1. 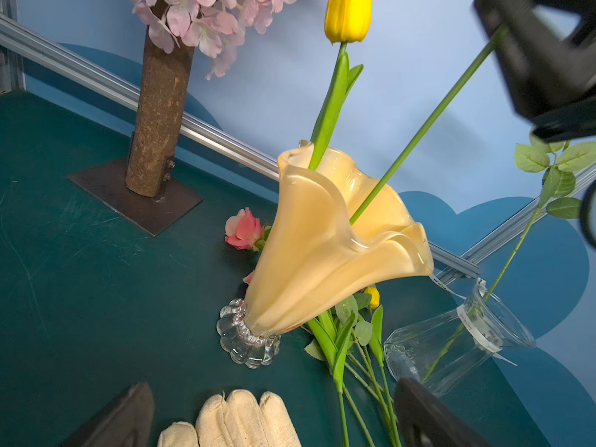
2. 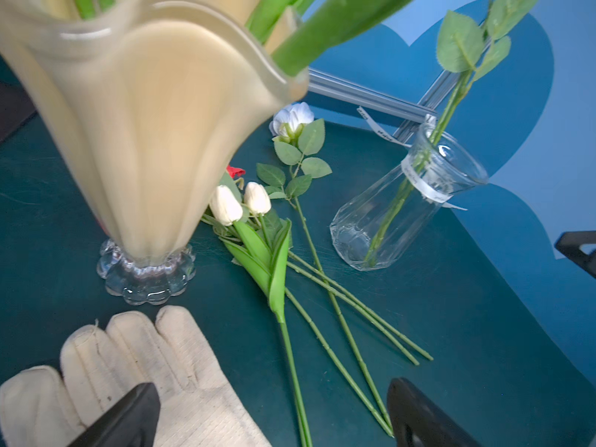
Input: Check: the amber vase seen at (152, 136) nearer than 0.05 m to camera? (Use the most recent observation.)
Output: nope
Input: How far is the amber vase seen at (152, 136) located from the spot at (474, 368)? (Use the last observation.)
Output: ~0.478 m
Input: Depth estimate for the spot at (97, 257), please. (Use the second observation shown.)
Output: ~0.221 m
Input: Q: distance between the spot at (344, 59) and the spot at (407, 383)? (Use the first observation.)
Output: ~0.188 m
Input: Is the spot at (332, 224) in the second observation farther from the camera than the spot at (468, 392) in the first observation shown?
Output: nope
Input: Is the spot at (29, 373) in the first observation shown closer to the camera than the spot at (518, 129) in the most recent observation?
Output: yep
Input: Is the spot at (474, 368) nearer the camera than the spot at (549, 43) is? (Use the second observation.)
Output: yep
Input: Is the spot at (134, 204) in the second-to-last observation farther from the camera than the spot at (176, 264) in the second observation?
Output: yep
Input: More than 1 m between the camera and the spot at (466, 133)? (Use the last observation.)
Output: nope
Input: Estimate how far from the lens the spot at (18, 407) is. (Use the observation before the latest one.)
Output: ~0.159 m
